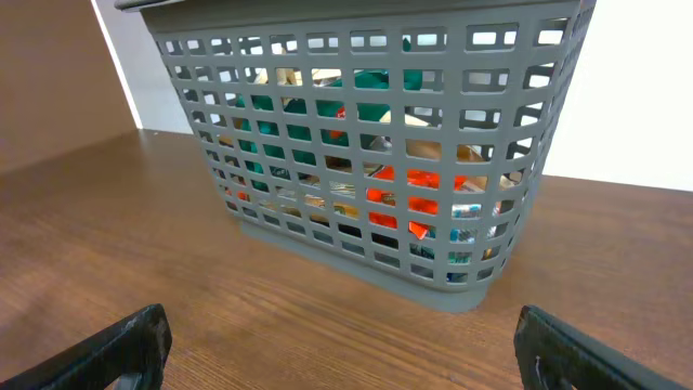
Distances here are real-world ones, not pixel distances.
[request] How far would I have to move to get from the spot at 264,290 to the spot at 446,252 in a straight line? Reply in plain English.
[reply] My estimate is 19.9cm.
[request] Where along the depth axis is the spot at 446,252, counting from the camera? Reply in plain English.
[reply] That's 27.8cm.
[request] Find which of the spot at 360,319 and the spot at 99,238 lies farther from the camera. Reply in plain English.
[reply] I'd go with the spot at 99,238.
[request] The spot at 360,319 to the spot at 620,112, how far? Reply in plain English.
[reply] Just about 46.1cm.
